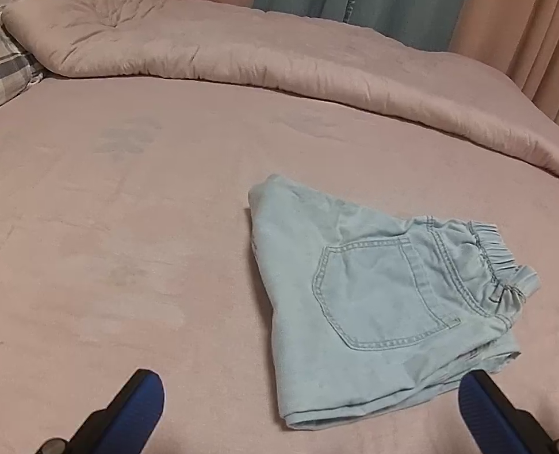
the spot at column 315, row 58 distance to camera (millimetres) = 639
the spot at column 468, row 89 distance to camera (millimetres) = 824
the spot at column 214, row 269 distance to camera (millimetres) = 279
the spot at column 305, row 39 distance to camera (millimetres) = 831
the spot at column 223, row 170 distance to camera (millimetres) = 396
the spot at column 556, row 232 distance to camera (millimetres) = 447
